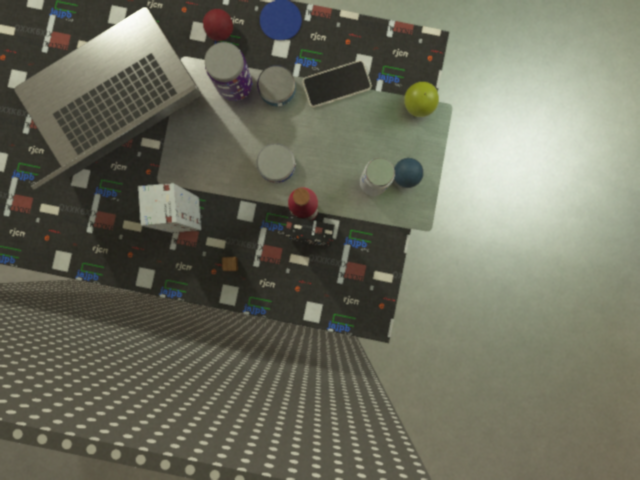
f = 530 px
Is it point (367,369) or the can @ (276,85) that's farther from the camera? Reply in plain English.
That's point (367,369).
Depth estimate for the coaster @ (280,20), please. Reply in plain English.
The camera is 1.22 m from the coaster @ (280,20).
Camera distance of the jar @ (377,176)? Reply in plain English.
The depth is 1.07 m.
